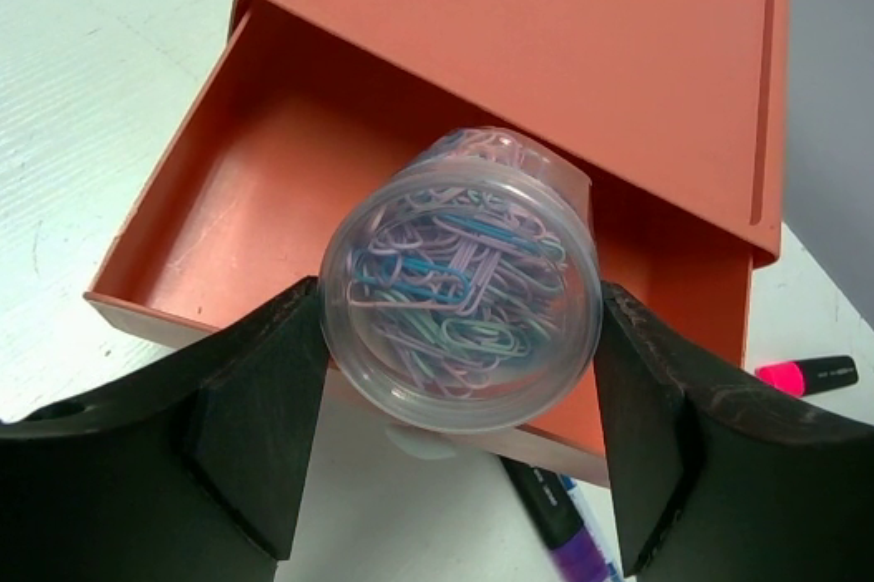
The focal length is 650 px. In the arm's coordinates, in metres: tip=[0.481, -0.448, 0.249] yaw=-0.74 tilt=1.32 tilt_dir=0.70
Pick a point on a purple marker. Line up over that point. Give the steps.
Purple marker: at (554, 514)
Where the gripper would land: (461, 295)
Gap right in the picture ≈ 0.160 m
Gap up in the picture ≈ -0.053 m
Picture right, in the arm's axes = (cos(yaw), sin(yaw)) = (cos(-0.74), sin(-0.74)) = (0.738, -0.674)
Picture up, in the arm's axes = (-sin(yaw), cos(yaw)) = (0.674, 0.738)
Move = gap right · picture right + gap up · picture up = 0.160 · (0.738, -0.674) + (-0.053) · (0.674, 0.738) = (0.082, -0.147) m
Goal = tip + move = (0.481, -0.448) + (0.082, -0.147) = (0.563, -0.595) m
Length of the move = √(0.082² + (-0.147)²) = 0.168 m
Lined up before the move (within 0.02 m)? 0.168 ≥ 0.02, so no
